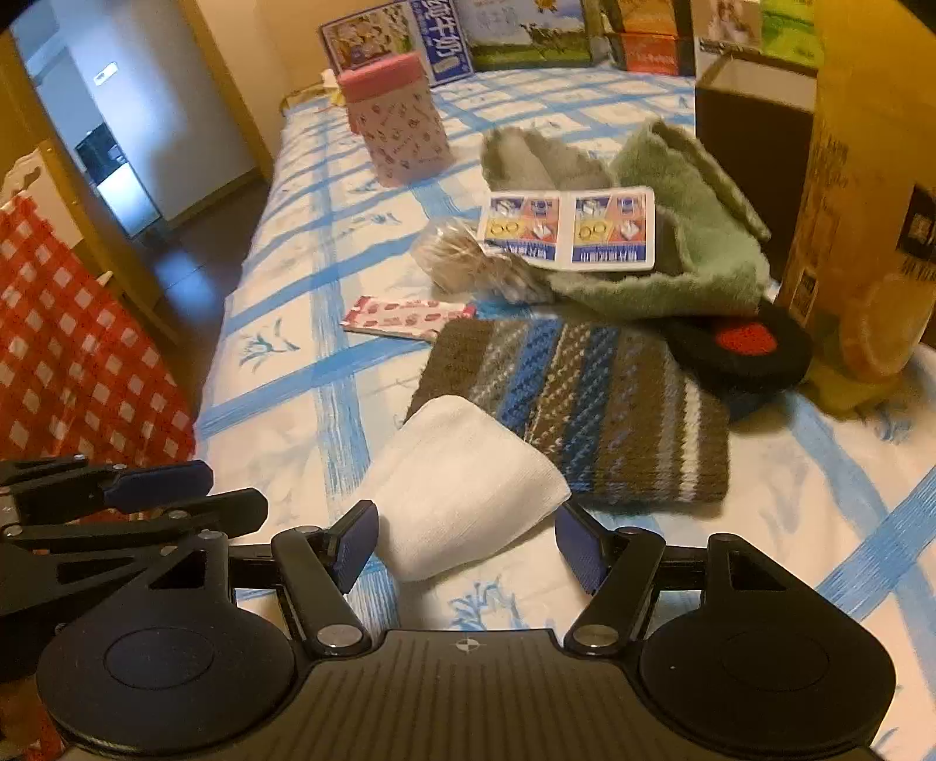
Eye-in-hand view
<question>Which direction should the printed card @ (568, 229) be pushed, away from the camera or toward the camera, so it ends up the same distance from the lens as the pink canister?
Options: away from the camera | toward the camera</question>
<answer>away from the camera</answer>
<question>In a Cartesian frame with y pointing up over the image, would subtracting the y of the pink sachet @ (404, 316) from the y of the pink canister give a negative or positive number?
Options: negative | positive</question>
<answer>positive</answer>
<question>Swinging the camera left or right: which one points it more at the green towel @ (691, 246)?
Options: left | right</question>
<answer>right</answer>
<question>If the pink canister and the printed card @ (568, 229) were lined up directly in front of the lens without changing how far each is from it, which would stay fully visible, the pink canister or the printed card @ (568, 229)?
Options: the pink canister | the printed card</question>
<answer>the printed card</answer>
